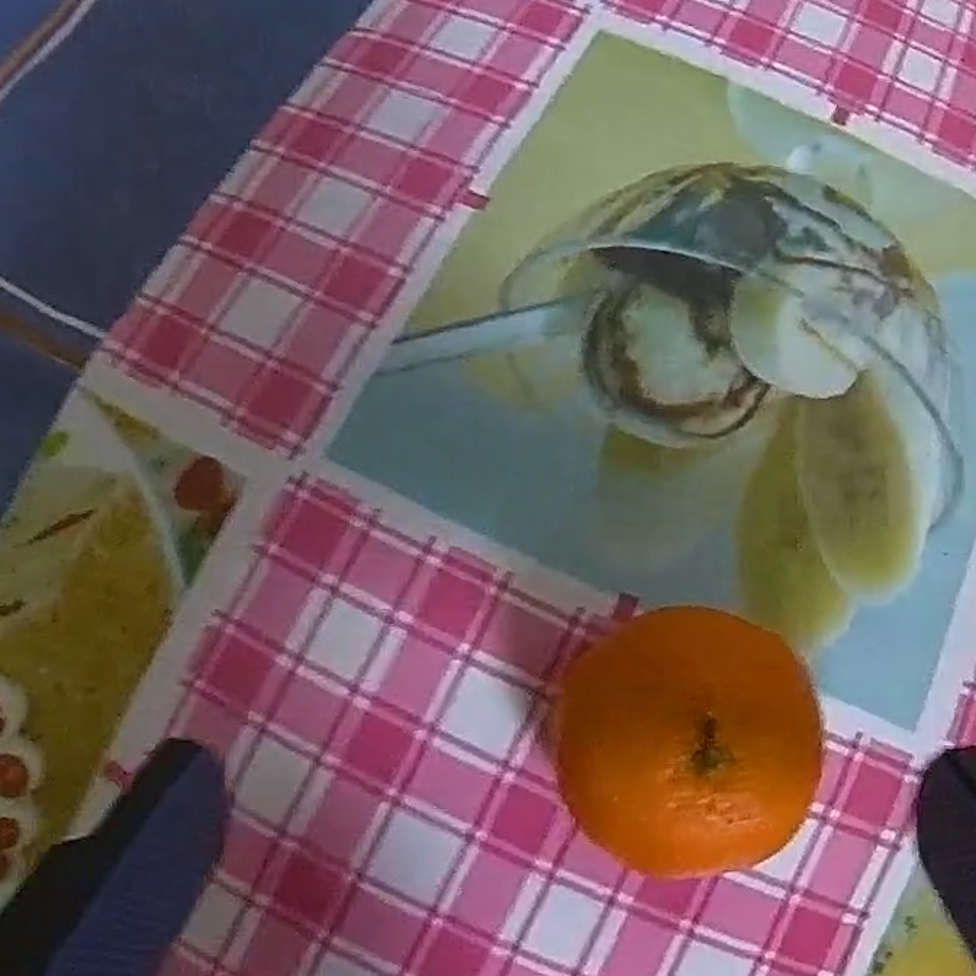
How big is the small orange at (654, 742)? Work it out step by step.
Physical size ≈ 3.6 cm
Endpoints: (555, 748), (821, 733)
Size in the image = √((821 - 555)² + (748 - 733)²) = 266 px
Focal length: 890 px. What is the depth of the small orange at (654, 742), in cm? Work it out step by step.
Distance from the camera = focal length × physical size / size in the image = 890 × 3.6 / 266 = 12.0 cm
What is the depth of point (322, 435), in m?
0.151
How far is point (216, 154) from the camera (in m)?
0.168
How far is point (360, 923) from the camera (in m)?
0.128
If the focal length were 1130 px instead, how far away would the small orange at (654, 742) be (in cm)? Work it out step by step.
Distance from the camera = focal length × physical size / size in the image = 1130 × 3.6 / 266 = 15.3 cm
